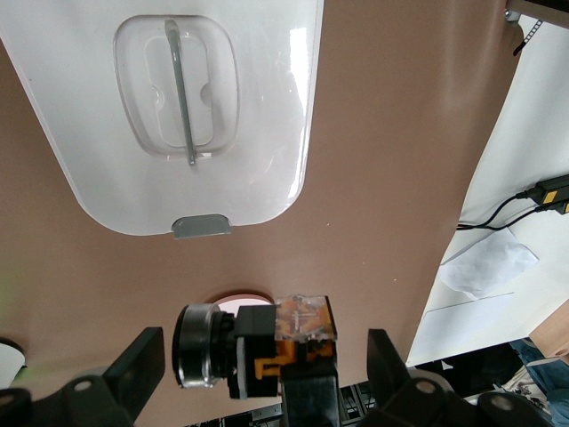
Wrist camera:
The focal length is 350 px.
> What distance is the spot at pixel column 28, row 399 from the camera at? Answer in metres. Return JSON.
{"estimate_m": 0.101}
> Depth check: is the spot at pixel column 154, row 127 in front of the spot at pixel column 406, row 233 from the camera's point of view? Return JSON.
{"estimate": true}
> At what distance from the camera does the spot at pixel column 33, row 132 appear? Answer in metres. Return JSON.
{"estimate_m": 0.430}
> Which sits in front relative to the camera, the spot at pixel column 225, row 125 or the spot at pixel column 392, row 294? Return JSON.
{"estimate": "spot at pixel column 225, row 125"}
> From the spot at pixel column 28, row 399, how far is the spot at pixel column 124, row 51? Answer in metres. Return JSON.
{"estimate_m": 0.246}
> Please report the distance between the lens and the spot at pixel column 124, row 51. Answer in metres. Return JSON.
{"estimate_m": 0.261}
